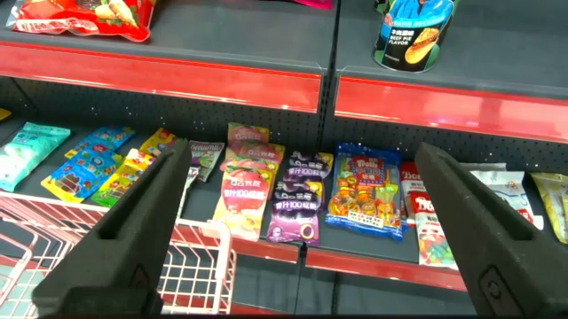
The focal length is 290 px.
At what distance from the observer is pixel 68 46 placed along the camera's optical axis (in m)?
0.33

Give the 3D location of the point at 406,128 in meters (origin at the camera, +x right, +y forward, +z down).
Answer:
(0.298, 0.693, -0.089)

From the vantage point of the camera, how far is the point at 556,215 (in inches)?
25.61

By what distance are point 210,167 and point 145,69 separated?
414 millimetres

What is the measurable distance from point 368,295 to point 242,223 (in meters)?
0.55

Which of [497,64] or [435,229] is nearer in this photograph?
[497,64]

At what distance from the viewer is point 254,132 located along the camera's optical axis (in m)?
0.77

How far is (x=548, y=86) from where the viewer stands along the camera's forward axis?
27.1 centimetres

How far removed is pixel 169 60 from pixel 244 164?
15.96 inches

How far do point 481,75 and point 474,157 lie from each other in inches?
21.41

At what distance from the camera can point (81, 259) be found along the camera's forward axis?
70 millimetres

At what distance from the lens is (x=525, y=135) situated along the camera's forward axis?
0.28m

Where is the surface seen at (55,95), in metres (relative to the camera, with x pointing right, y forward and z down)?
(-0.615, 0.775, -0.192)

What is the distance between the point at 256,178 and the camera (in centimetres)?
66.8

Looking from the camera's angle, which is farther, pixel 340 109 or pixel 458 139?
pixel 458 139

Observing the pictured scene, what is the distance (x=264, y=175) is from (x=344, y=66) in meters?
0.41

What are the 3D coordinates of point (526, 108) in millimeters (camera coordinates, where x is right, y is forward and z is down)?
(232, 271, -55)

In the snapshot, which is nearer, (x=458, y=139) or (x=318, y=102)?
(x=318, y=102)

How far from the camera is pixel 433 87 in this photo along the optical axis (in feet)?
0.91

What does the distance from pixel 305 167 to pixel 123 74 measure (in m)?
0.47

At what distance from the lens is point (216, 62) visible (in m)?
0.31
